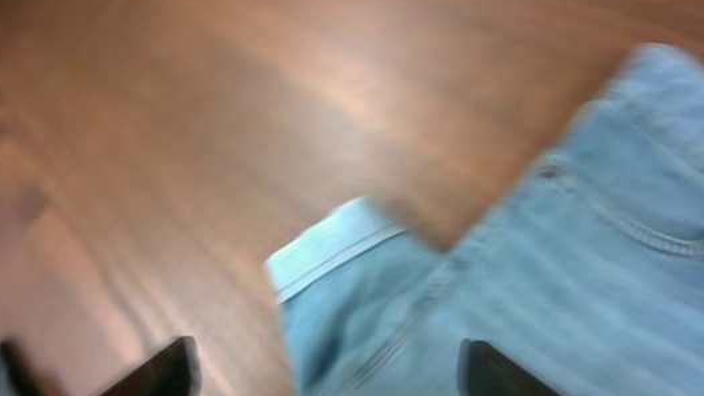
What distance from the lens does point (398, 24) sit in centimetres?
33.4

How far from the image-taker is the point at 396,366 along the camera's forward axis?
0.276 m

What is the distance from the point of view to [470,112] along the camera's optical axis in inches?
11.83

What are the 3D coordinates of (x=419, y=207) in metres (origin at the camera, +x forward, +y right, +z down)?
(0.297, 0.046, 0.006)

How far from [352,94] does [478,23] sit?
103 mm

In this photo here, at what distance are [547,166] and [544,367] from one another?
0.120m

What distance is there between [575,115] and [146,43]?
389 mm

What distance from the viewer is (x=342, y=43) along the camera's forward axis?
0.347 meters

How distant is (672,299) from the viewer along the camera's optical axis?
241 millimetres

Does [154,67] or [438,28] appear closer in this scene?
[438,28]

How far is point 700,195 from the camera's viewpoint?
24.7 cm

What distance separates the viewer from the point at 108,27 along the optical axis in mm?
446

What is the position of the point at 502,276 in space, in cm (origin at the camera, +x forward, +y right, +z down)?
(27.1, 9.3, 4.9)

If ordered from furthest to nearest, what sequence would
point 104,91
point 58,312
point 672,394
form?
point 104,91 → point 58,312 → point 672,394

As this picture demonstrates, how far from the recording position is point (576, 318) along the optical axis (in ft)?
0.830

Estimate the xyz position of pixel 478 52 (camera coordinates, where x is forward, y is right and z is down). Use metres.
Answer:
(0.308, 0.089, -0.103)

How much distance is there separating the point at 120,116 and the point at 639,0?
431 mm

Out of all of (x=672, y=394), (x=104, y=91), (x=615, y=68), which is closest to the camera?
(x=672, y=394)

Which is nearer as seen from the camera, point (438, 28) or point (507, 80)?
point (507, 80)

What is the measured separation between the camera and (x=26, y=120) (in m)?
0.458

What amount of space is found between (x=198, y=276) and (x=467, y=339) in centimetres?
21.0

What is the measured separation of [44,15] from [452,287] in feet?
1.783

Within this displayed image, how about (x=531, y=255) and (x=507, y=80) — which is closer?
(x=531, y=255)
